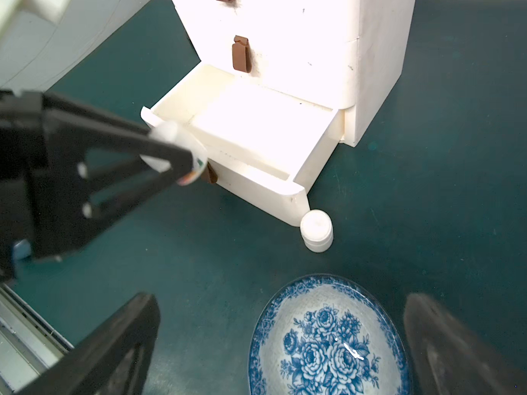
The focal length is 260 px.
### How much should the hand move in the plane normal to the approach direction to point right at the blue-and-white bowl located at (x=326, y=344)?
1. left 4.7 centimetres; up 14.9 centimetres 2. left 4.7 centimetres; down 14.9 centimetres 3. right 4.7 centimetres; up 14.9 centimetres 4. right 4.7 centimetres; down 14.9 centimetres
4.

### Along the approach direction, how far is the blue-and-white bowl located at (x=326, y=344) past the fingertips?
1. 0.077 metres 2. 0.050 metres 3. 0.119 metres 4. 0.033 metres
1.

